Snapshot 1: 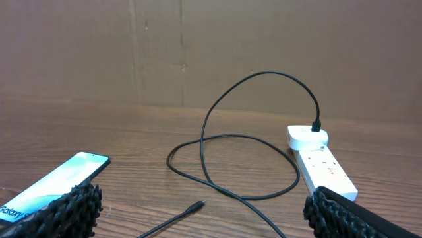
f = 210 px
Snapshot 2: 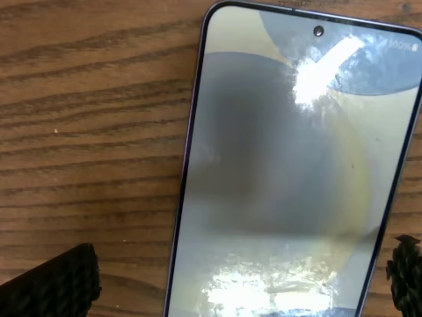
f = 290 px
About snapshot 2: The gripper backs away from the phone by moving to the left.
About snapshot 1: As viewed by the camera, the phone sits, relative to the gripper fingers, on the left.
